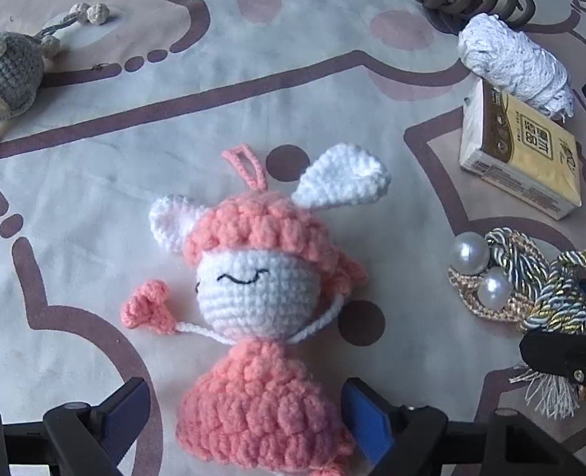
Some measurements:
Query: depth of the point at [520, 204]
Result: That's 0.215 m.
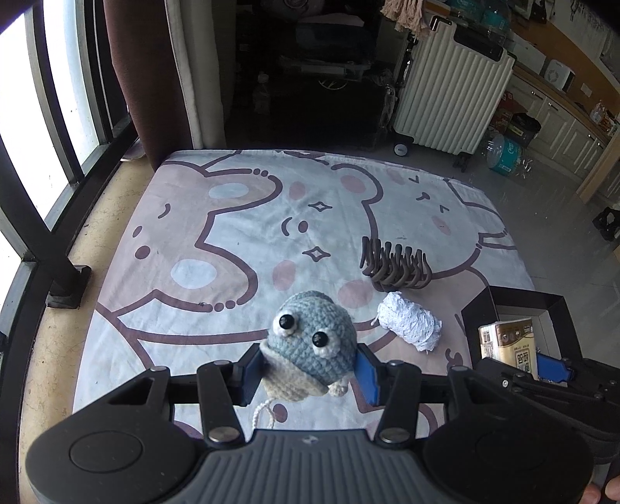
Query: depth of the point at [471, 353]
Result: That's 0.339 m.
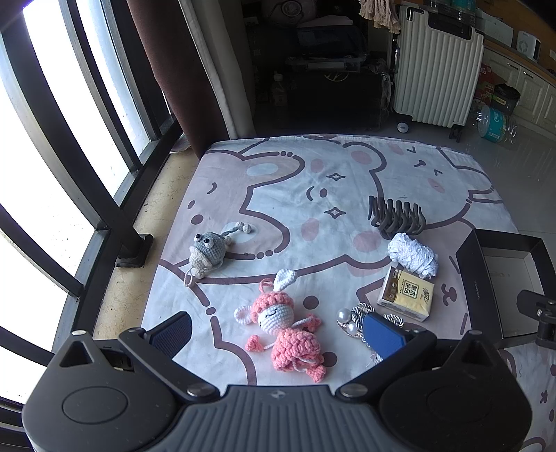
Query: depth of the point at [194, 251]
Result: That's 0.376 m.
